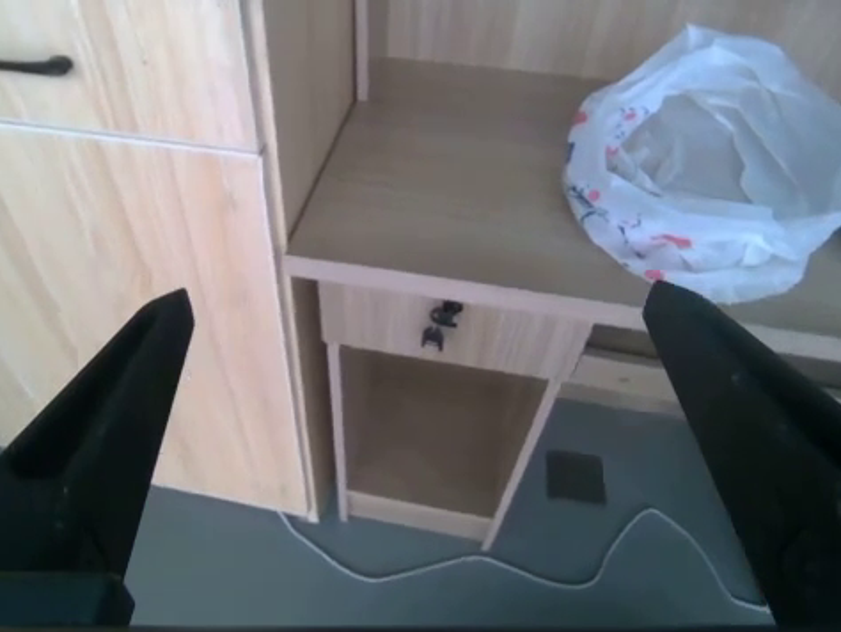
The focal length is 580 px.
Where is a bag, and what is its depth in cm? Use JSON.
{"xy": [717, 160], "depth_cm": 68.3}
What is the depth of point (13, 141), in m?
0.550
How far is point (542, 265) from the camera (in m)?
0.586
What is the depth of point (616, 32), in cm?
77.7
